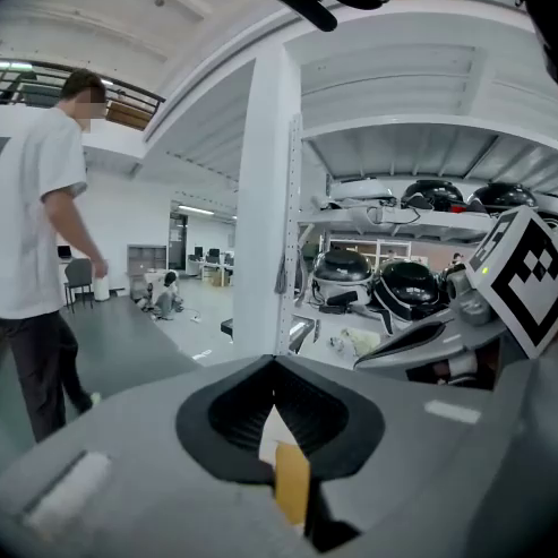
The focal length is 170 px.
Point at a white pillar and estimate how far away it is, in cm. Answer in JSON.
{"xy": [267, 204], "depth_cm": 71.3}
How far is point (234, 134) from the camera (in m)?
1.898
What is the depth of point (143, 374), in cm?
105.4
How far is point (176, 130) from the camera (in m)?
1.475
